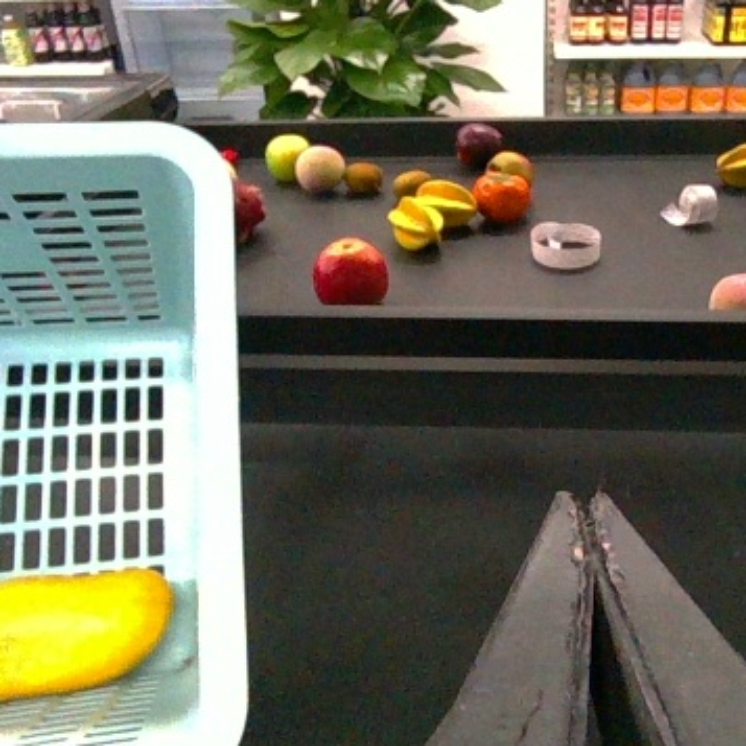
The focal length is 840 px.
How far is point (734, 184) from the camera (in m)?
1.322
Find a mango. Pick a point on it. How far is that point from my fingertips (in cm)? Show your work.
Where the fingertips would meet: pixel (559, 514), depth: about 10.0 cm
Mango: pixel (44, 634), depth: about 41.9 cm
Ahead = object depth - fingertip depth = 41.9 - 10.0 = 31.9 cm
Right of the fingertips: about -23.6 cm
Down from the fingertips: about 13.3 cm
Straight-line distance = sqrt(ahead^2 + right^2 + down^2) = sqrt(31.9^2 + (-23.6)^2 + 13.3^2) = 41.9 cm
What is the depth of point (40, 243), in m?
0.428
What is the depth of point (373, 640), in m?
0.613
